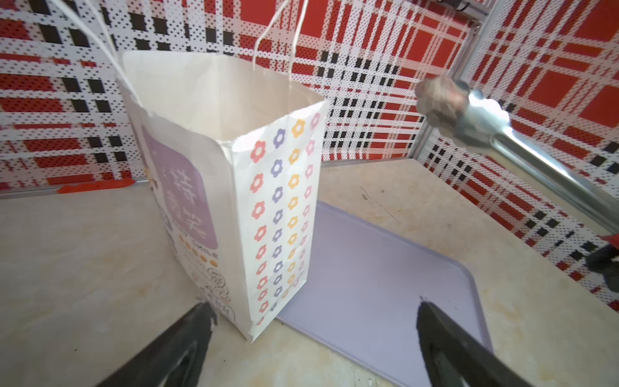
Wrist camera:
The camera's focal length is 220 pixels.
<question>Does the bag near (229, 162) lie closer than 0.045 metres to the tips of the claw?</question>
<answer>no</answer>
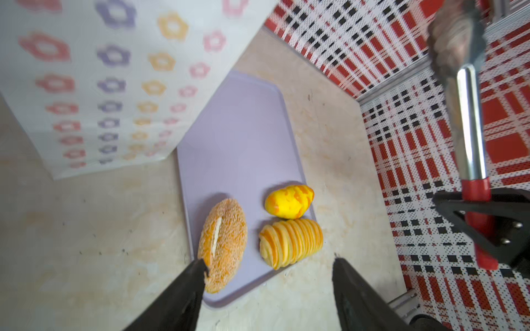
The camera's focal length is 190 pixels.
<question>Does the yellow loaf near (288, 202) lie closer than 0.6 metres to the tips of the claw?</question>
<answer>yes</answer>
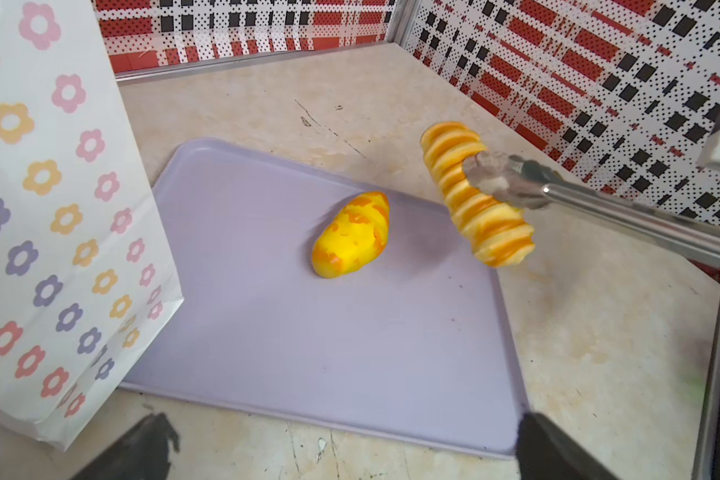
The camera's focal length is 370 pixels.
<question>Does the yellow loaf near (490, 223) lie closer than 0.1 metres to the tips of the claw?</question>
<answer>no</answer>
